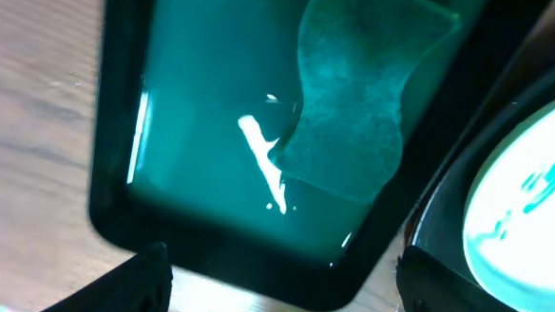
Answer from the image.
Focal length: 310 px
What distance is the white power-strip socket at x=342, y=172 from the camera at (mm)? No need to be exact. not in this picture
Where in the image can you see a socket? not in the image
Give a pixel on a sponge, and its distance along the optical axis in mm. x=354, y=105, 167 mm
